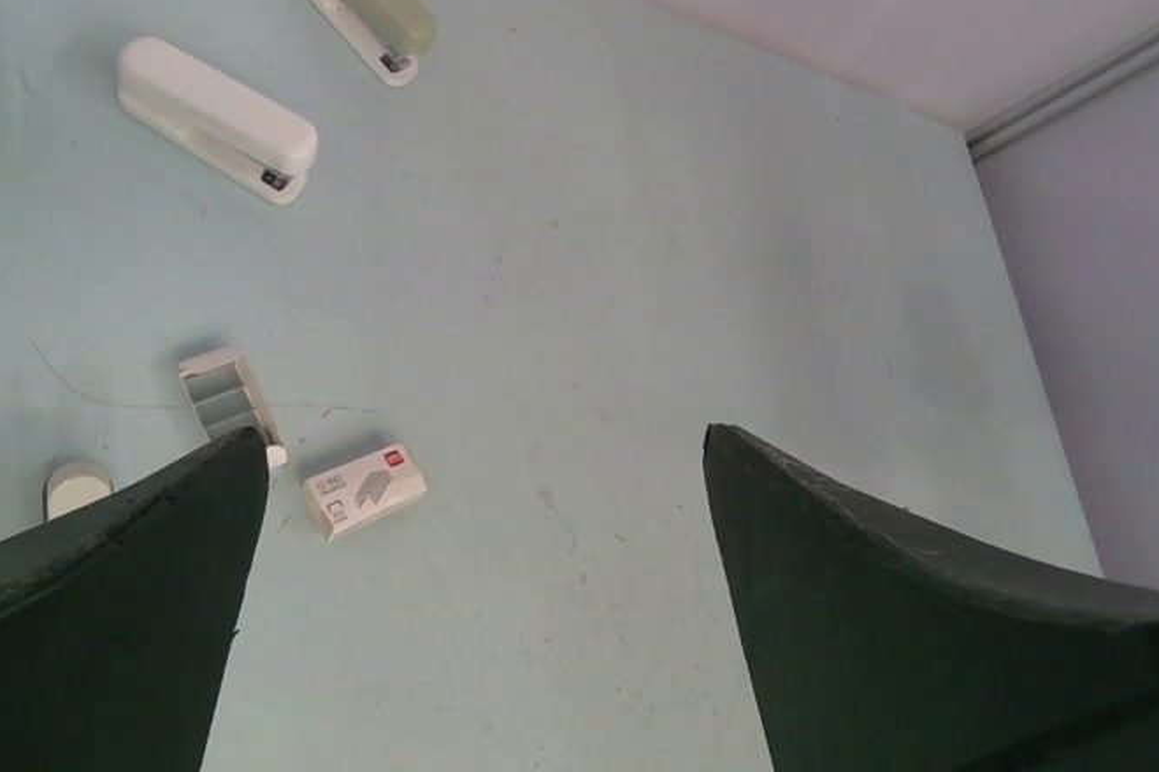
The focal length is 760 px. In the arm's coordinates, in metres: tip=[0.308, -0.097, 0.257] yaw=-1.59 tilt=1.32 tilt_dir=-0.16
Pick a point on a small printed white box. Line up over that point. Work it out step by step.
Small printed white box: pixel (371, 486)
Going straight down, the gripper lands at: (245, 579)
Error right in the picture: about 0.051 m
Error up in the picture: about 0.044 m
Picture right, in the arm's axes = (cos(yaw), sin(yaw)) = (cos(-1.59), sin(-1.59)) = (-0.019, -1.000)
Picture up, in the arm's axes = (-sin(yaw), cos(yaw)) = (1.000, -0.019)
Move = error right * picture right + error up * picture up = 0.051 * (-0.019, -1.000) + 0.044 * (1.000, -0.019) = (0.043, -0.052) m
New position = tip + move = (0.308, -0.097) + (0.043, -0.052) = (0.351, -0.149) m
Distance to move = sqrt(0.043^2 + (-0.052)^2) = 0.067 m
Already lined up (within 0.02 m)? 0.067 >= 0.02, so no
